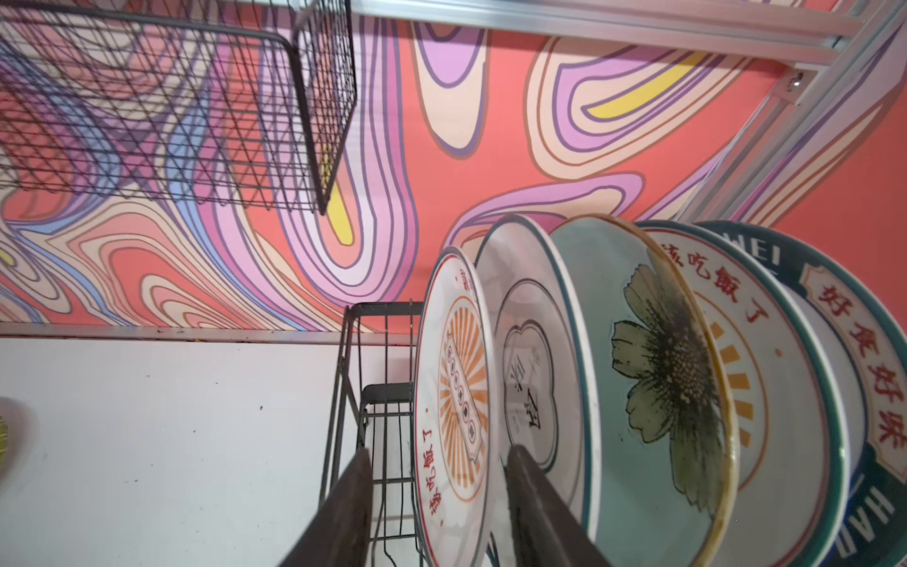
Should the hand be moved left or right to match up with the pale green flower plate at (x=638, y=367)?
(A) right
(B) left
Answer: A
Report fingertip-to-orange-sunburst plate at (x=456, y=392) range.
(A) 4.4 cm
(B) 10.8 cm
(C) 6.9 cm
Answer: B
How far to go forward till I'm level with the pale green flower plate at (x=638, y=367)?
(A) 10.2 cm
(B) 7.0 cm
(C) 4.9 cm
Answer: B
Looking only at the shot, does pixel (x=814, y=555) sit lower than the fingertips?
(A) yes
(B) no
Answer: A
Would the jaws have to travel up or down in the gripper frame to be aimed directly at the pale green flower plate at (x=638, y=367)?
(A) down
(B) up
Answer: A
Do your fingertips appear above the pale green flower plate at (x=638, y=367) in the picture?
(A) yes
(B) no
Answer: B
